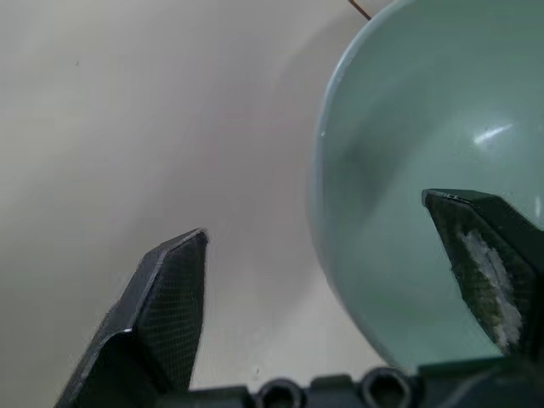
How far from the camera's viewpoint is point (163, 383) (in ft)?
0.217

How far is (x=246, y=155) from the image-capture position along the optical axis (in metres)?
0.151

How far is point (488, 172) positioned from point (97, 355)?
5.80 inches

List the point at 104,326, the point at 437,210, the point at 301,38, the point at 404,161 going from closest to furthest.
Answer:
the point at 104,326, the point at 437,210, the point at 404,161, the point at 301,38

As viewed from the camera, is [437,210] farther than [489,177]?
No

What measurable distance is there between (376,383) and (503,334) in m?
0.034

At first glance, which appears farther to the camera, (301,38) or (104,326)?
(301,38)

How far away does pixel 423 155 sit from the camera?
13.0 centimetres

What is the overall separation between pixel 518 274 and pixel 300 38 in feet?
0.464

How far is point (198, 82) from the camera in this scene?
153 millimetres

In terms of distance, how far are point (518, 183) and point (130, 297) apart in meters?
0.150

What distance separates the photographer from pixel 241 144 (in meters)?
0.152

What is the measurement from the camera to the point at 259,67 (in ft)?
0.525

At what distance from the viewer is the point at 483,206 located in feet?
0.252

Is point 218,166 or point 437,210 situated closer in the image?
point 437,210

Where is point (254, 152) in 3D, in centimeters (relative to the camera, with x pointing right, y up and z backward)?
(-0.6, 2.3, -15.2)

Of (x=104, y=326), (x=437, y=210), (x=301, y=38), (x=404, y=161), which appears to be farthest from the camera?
(x=301, y=38)

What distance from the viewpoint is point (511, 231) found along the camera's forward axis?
6.9 centimetres

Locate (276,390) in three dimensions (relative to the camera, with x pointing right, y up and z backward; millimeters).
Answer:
(2, -35, -62)

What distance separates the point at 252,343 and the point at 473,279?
0.270ft

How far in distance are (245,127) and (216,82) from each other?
2.5cm

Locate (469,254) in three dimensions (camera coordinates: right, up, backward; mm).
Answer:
(49, -12, -81)

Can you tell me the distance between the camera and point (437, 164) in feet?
0.432
